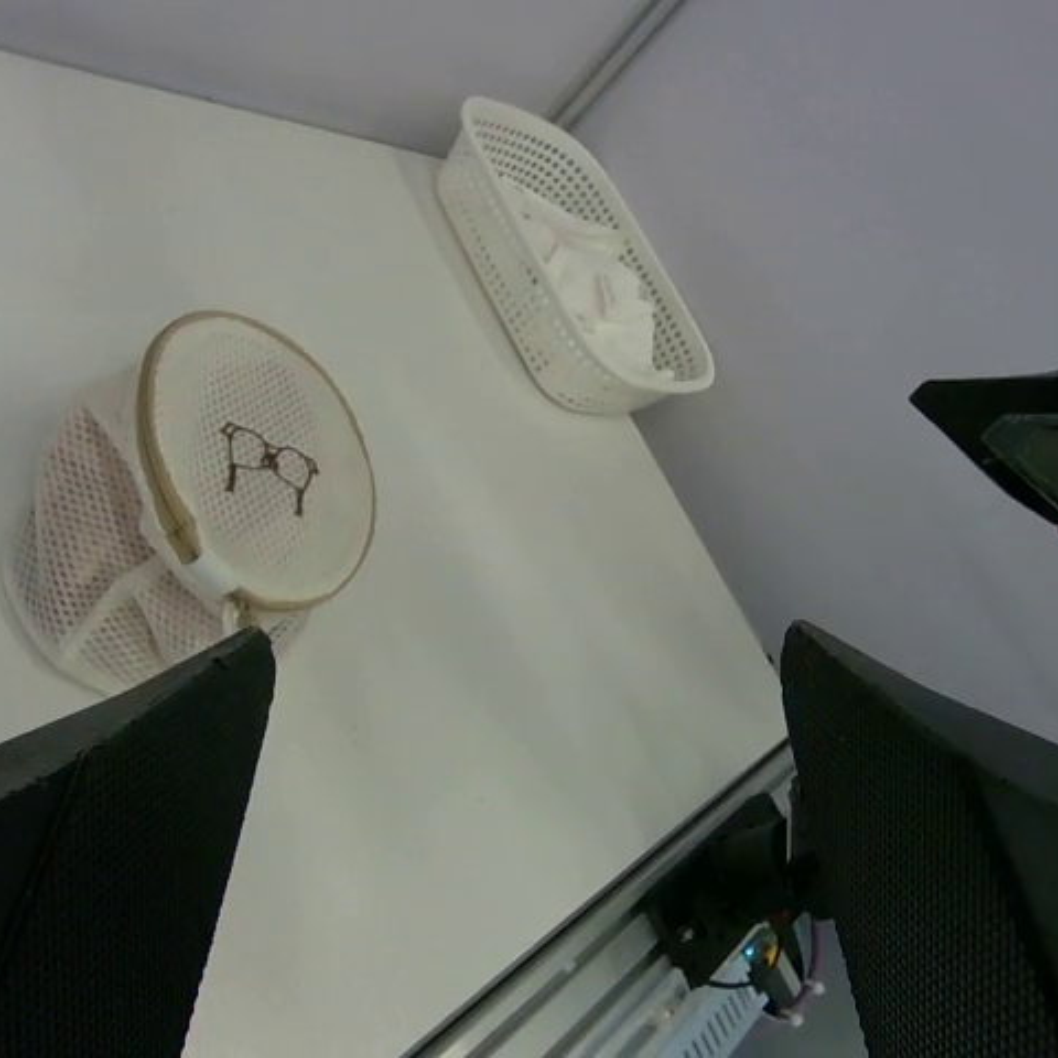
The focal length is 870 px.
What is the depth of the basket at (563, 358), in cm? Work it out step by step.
Actual span ~ 34.6 cm
Edge pixels: (473, 100), (643, 403)
Apparent span = sqrt((643 - 473)**2 + (403 - 100)**2) = 347 px
Depth = focal length * actual span / apparent span = 870 * 34.6 / 347 = 86.7 cm
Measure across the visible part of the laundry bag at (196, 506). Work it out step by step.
Actual span ~ 20.7 cm
Edge pixels: (46, 657), (327, 376)
Apparent span = sqrt((327 - 46)**2 + (657 - 376)**2) = 397 px
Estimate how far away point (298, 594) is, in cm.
43.3
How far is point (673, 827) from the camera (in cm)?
67.1
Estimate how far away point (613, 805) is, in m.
0.64
